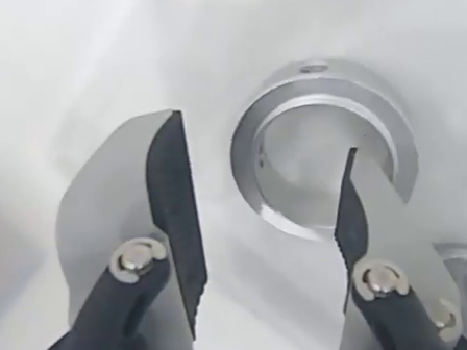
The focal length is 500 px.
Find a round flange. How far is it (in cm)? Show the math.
Pixel: (293, 140)
Edge pixels: (238, 185), (400, 106)
Span in the image = sqrt((400 - 238)**2 + (185 - 106)**2) = 180 px
Actual span ~ 4.3 cm
Distance from the camera = focal length * actual span / span in the image = 500 * 4.3 / 180 = 11.9 cm
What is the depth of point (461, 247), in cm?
13.6
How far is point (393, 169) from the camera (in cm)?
12.2
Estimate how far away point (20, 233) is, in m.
0.16
